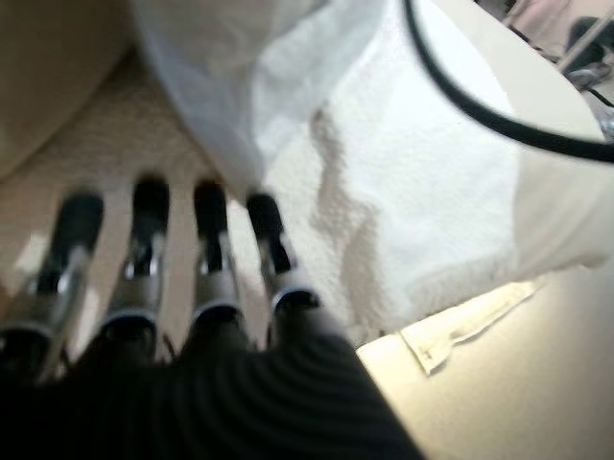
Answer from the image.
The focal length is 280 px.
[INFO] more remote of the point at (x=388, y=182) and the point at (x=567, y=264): The point at (x=567, y=264).
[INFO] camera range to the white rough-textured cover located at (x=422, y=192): 28 centimetres.
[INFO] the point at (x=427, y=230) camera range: 28 centimetres.
